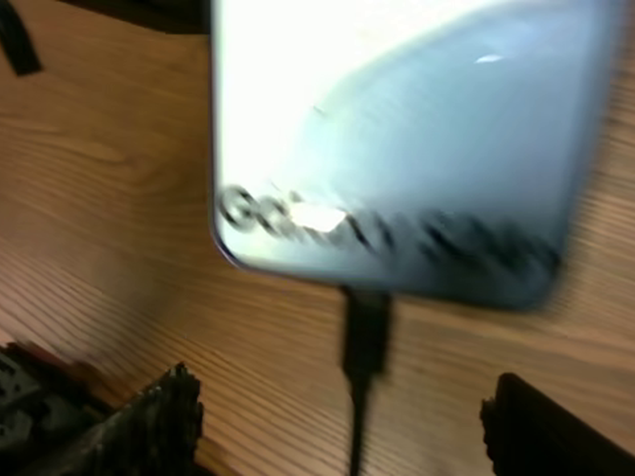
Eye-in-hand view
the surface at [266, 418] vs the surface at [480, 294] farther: surface at [266, 418]
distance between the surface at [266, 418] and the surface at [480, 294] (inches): 10.9
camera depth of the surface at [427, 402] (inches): 10.8
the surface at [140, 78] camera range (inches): 15.8
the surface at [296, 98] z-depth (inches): 3.3
